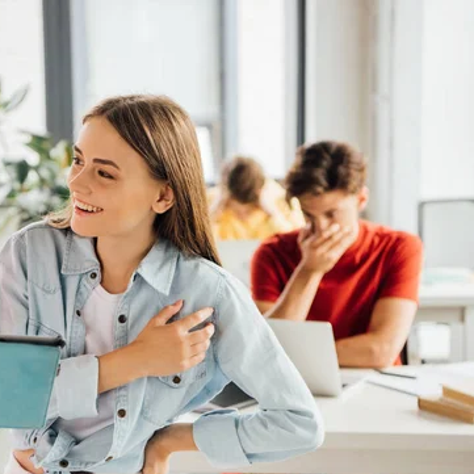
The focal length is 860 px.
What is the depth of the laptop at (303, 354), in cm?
208.6
